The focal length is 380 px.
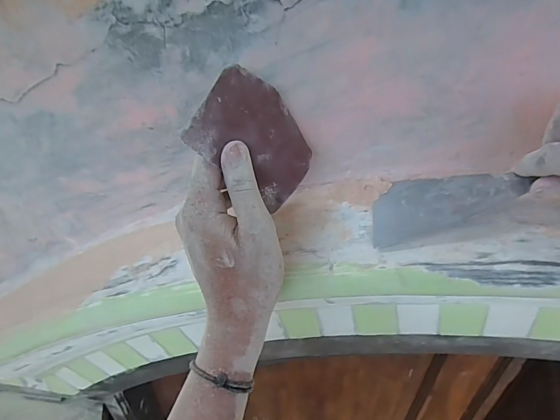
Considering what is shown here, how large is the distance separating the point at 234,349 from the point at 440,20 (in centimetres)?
26.1

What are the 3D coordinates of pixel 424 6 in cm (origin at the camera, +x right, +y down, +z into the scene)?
(9.7, -13.6, 25.5)

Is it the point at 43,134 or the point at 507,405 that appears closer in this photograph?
the point at 43,134

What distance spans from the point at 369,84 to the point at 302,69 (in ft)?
0.172

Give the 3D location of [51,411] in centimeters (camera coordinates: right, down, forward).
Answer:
(-43.4, 38.3, 72.4)

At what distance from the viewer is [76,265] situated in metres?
0.450

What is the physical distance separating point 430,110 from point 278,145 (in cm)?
12.2

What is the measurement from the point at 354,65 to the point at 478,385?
64.7cm

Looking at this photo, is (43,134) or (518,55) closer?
(518,55)

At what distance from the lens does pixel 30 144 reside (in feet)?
1.191

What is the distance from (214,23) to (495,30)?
0.195 m

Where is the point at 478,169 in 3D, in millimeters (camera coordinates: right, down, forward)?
(168, -34, 323)

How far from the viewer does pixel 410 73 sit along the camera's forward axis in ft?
0.922

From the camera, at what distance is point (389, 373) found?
70.7 cm

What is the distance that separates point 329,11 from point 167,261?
0.833ft

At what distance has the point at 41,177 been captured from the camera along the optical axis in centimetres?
38.5

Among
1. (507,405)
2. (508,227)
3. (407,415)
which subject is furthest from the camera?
(507,405)

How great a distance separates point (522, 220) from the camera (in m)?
0.286

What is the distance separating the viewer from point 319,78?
29.2 cm

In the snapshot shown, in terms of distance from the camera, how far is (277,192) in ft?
0.991

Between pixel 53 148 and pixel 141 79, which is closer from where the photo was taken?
pixel 141 79

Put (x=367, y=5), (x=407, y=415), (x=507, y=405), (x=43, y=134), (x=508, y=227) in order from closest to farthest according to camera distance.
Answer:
(x=367, y=5) < (x=508, y=227) < (x=43, y=134) < (x=407, y=415) < (x=507, y=405)

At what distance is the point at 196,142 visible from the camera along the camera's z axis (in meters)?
0.261
